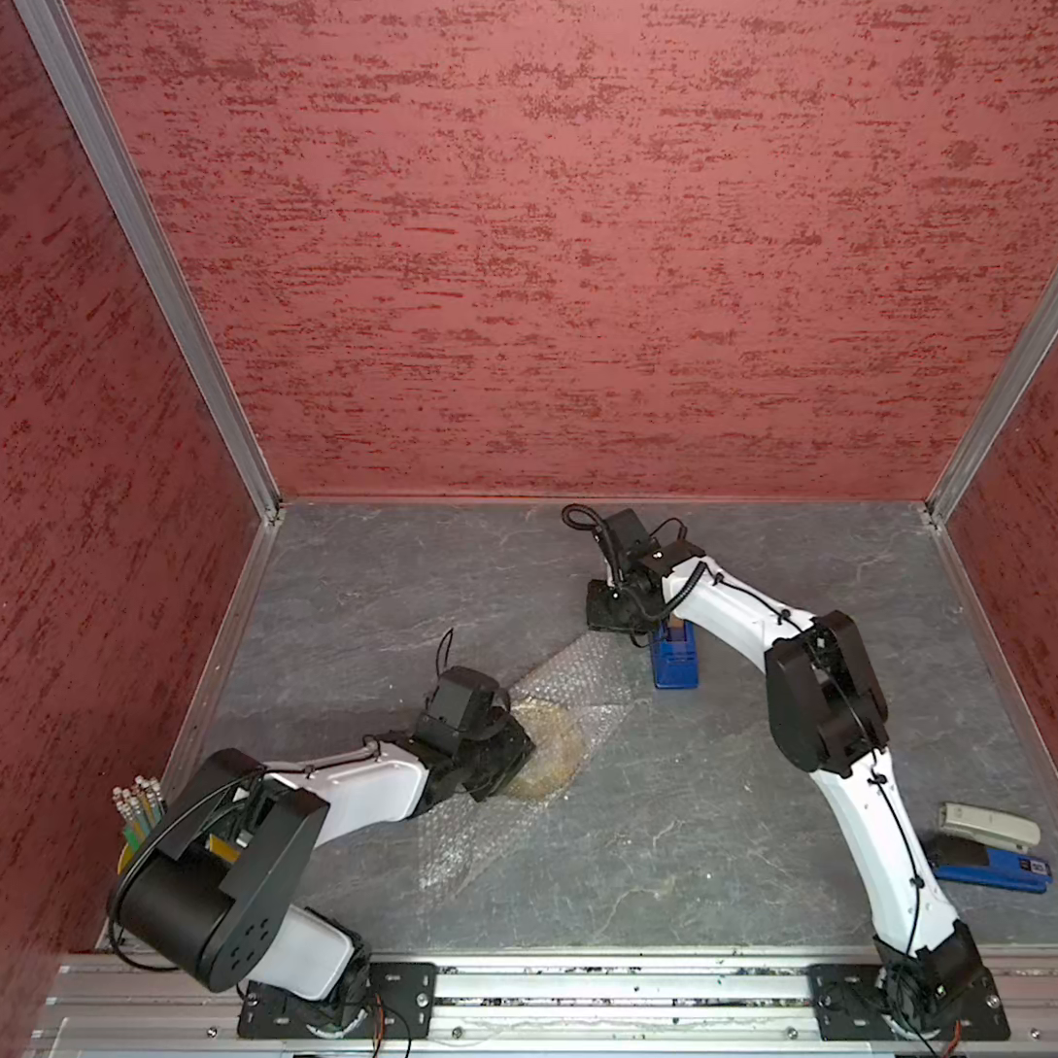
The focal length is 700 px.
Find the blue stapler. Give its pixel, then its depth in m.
(1005, 870), 0.819 m
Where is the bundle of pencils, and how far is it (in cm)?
(139, 804), 71.5 cm
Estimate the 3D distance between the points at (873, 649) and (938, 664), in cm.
9.1
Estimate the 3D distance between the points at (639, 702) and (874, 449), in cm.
59.6
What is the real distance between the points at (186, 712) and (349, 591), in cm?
28.7
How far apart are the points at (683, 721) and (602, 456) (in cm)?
46.6
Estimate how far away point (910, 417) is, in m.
1.13
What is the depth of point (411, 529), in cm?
120.3
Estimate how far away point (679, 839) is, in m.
0.87
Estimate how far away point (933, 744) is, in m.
0.95
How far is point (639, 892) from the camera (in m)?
0.83
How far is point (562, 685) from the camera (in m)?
0.97
